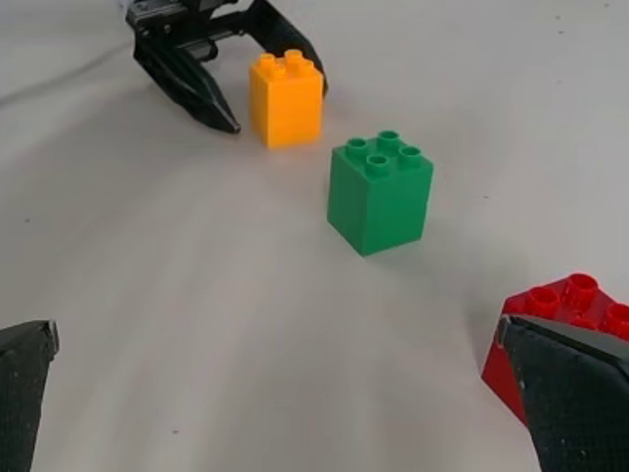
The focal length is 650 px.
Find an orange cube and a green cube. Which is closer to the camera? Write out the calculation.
Orange cube: pixel (284, 83), depth: about 33.8 cm
Green cube: pixel (380, 177), depth: about 26.6 cm
Compare the depths: 26.6 < 33.8
Closer: green cube
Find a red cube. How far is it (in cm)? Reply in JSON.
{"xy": [575, 301], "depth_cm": 20.4}
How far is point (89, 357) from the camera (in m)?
0.243
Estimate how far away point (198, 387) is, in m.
0.231
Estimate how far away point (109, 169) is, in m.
0.344
